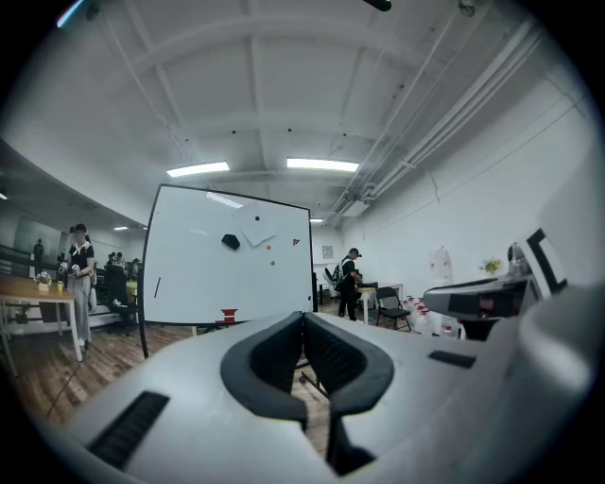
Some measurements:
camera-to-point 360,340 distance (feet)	0.2
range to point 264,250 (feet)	3.4
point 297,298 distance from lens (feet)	3.6
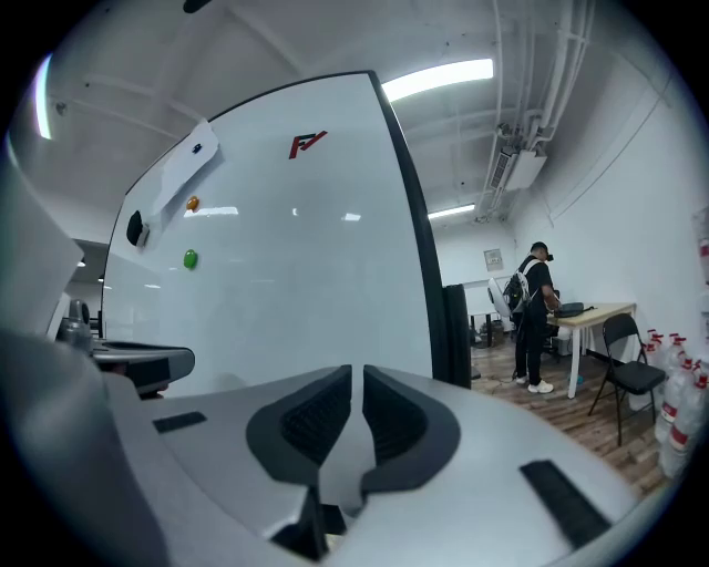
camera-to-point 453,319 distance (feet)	0.5
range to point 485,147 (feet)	6.7
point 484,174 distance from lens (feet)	8.7
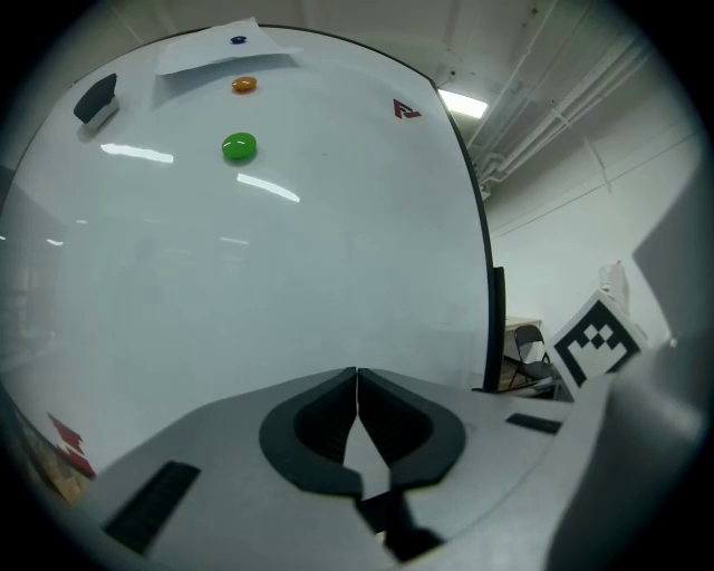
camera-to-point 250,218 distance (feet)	0.4
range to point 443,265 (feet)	0.6
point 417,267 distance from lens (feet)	0.6
